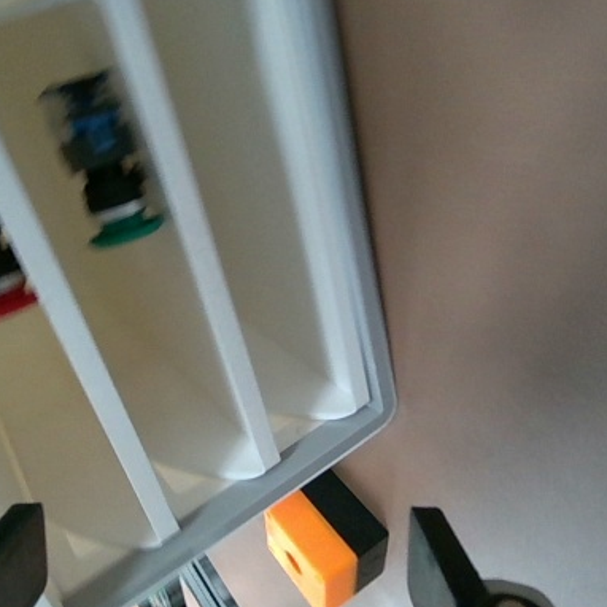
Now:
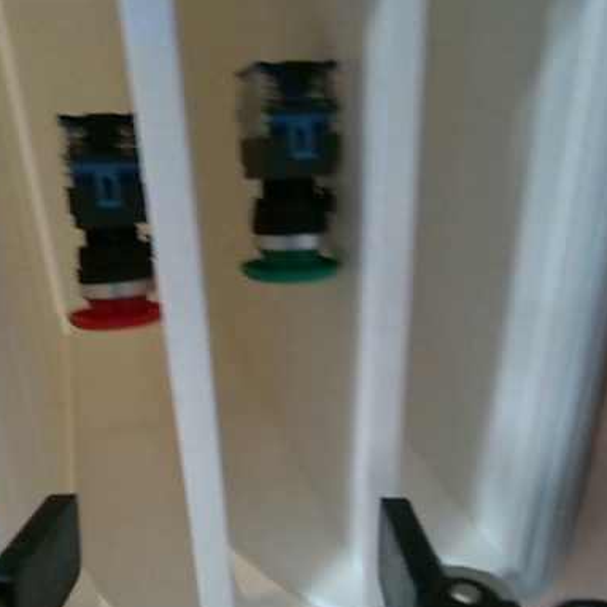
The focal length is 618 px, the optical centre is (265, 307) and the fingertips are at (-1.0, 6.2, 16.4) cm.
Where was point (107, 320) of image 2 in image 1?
out of view
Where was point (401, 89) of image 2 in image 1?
[151, 84]
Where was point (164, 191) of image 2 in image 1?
[8, 203]
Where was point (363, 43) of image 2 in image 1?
[116, 56]
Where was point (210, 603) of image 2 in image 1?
[150, 505]
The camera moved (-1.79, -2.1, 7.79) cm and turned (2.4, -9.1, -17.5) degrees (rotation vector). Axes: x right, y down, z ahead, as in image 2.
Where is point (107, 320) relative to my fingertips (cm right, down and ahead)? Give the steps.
Same point in image 1: out of view, so can't triangulate
Depth ≈ 21.9 cm
Right of the camera = (x - centre x) × depth / focal length = (107 - 265) × 21.9 / 618 = -5.6 cm
Down from the camera = (y - centre y) × depth / focal length = (320 - 307) × 21.9 / 618 = 0.5 cm
Offset = (right, down, depth) - fingertips = (-5.6, 0.5, 21.9) - (-1.0, 6.2, 16.4) = (-4.6, -5.7, 5.5) cm
Would the fingertips close on that exact spot? no
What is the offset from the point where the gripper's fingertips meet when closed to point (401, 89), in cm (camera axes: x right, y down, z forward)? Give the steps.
Same point in image 1: (151, 84)
Lens distortion: small
Without the rotation = (151, 84) rotated by (-2.4, 9.1, 17.5) degrees = (316, 106)
Parallax in x = 316 - 401 = -85 px
Pixels from centre = 316 - 265 = 51 px
Depth = (focal length × move right - pixels from centre × move ahead) / parallax = (618 × (-1.79) - 51 × 7.79) / (-85) = (-1106.22 - 397.29) / (-85) = -1503.51 / (-85) = 17.7 cm
Right of the camera = (x - centre x) × depth / focal length = (401 - 265) × 17.7 / 618 = 3.9 cm
Down from the camera = (y - centre y) × depth / focal length = (89 - 307) × 17.7 / 618 = -6.2 cm
Offset = (right, down, depth) - fingertips = (3.9, -6.2, 17.7) - (-1.0, 6.2, 16.4) = (4.9, -12.4, 1.3) cm
Would the fingertips close on that exact spot? no
